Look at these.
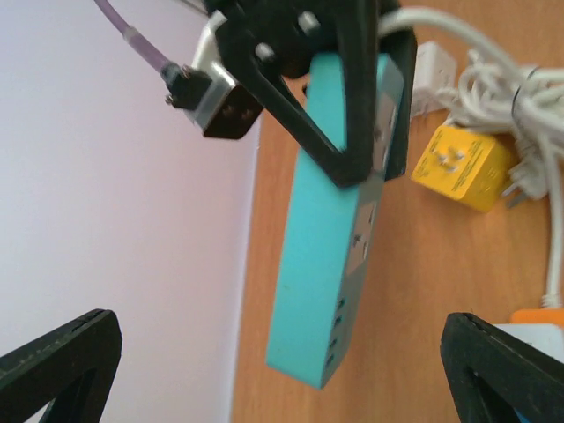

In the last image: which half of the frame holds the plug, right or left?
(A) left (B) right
(B) right
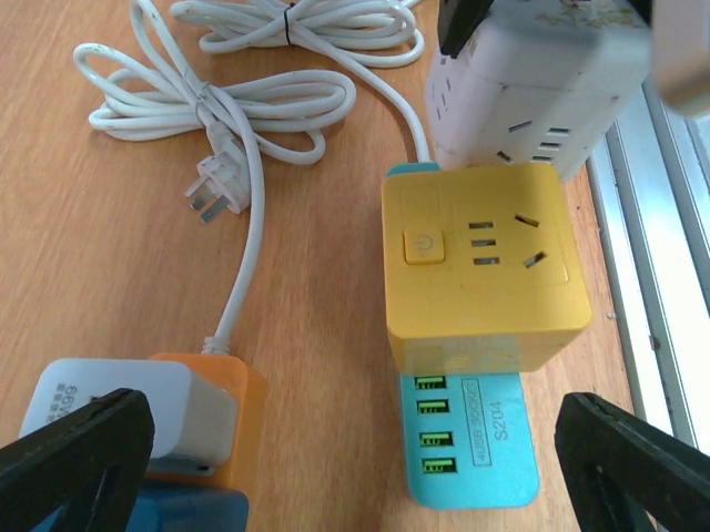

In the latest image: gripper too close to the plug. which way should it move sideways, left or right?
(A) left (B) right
(B) right
